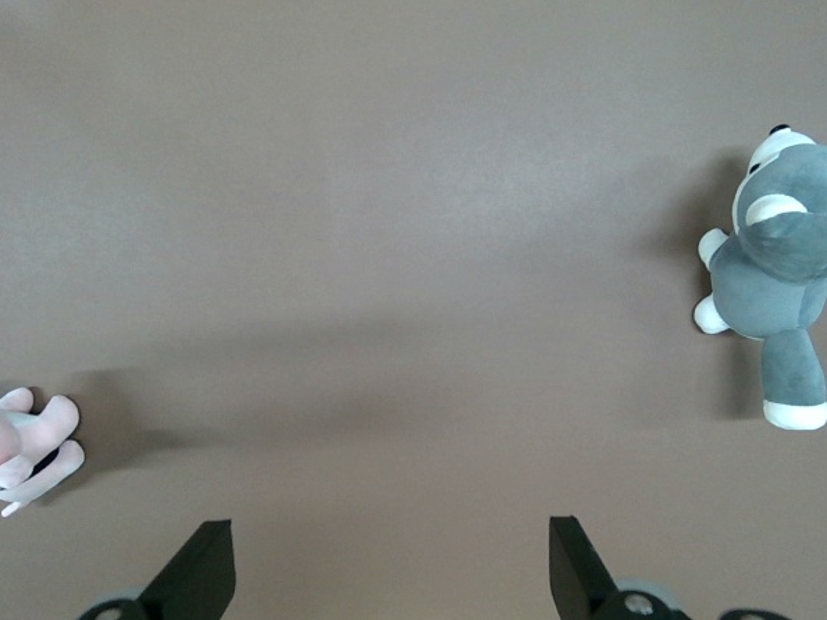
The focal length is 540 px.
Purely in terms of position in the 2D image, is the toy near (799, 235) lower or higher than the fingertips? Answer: higher
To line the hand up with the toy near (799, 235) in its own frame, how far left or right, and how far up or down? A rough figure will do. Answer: 12 in right, 4 in up
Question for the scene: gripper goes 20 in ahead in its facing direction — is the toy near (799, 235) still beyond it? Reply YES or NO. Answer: NO
